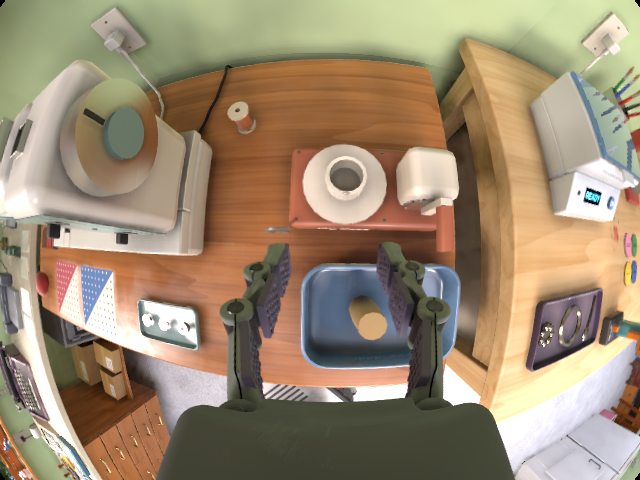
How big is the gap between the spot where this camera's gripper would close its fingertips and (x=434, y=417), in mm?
104

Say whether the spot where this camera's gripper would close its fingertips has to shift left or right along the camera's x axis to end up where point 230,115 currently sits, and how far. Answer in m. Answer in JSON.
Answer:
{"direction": "left", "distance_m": 0.137}

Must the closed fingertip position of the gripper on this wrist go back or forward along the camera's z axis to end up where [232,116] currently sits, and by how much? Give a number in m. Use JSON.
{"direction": "forward", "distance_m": 0.155}

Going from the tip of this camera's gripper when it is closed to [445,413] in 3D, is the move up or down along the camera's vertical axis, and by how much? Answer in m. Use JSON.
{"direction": "down", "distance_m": 0.020}

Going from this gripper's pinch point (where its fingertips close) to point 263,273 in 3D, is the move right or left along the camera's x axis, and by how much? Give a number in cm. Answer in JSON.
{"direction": "left", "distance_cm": 3.7}

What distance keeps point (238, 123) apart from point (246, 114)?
0.078 ft

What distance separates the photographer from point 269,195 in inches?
12.97

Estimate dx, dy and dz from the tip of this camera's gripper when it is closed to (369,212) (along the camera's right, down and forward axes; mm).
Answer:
(51, -52, 143)

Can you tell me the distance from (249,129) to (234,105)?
0.048 m

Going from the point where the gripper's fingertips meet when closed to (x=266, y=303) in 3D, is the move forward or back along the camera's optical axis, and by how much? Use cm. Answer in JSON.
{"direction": "back", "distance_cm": 3.9}

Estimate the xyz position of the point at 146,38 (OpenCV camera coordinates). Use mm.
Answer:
(-311, -361, 234)

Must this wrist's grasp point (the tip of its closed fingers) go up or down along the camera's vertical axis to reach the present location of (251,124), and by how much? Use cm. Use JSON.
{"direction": "up", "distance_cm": 19.7}

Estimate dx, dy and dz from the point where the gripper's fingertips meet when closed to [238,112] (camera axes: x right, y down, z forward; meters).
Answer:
(-0.125, -0.200, 0.155)

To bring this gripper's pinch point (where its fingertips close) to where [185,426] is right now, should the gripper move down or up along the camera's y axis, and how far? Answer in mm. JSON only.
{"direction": "down", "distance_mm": 22}

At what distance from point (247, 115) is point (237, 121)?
0.056 feet

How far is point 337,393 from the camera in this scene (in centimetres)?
79.5

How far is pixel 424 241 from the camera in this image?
1.035ft

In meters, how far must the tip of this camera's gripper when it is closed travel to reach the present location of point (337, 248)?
0.183

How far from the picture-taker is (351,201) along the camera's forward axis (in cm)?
28.3

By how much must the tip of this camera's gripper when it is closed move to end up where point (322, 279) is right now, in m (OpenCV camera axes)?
(-0.005, 0.034, 0.175)
